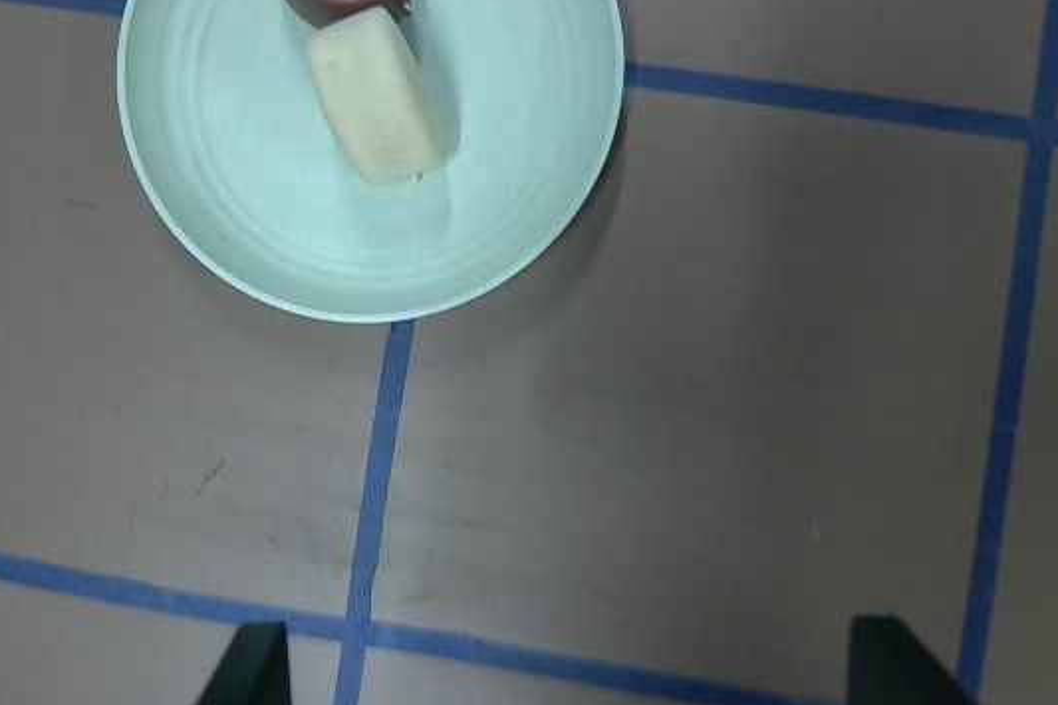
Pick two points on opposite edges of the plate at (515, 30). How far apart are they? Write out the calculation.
Physical span ~ 19.9 cm
Opposite edges: (118, 77), (622, 77)
Span in the image = 622 - 118 = 504 px
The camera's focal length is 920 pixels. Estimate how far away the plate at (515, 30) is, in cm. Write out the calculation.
Depth = focal length * physical span / span in the image = 920 * 19.9 / 504 = 36.3 cm
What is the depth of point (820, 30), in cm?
37.3
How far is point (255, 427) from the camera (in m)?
0.382
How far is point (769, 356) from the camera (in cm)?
36.9
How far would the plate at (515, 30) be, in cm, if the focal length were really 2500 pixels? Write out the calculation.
Depth = focal length * physical span / span in the image = 2500 * 19.9 / 504 = 98.7 cm
